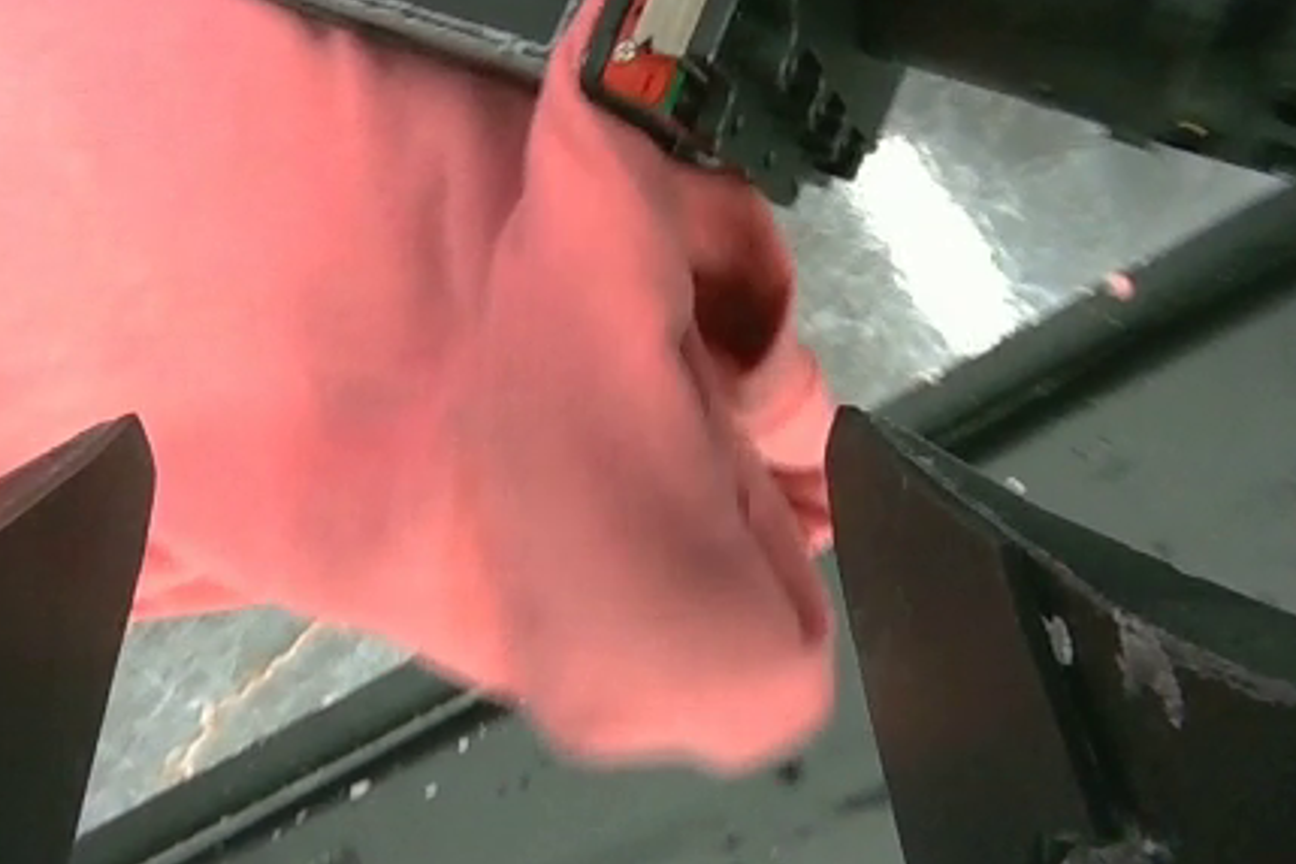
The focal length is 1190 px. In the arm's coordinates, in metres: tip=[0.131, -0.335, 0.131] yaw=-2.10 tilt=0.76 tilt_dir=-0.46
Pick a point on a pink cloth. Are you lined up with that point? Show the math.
Pink cloth: pixel (131, 252)
Where the gripper would land if it went straight down: (494, 427)
Offset right in the picture ≈ -0.074 m
Offset up in the picture ≈ 0.019 m
Picture right, in the arm's axes = (cos(yaw), sin(yaw)) = (cos(-2.10), sin(-2.10)) = (-0.505, -0.863)
Picture up, in the arm's axes = (-sin(yaw), cos(yaw)) = (0.863, -0.505)
Move = offset right × picture right + offset up × picture up = -0.074 × (-0.505, -0.863) + 0.019 × (0.863, -0.505) = (0.054, 0.054) m
New position = tip + move = (0.131, -0.335) + (0.054, 0.054) = (0.185, -0.281) m
Length of the move = √(0.054² + 0.054²) = 0.076 m
Lined up (within 0.02 m)? 0.076 ≥ 0.02, so no
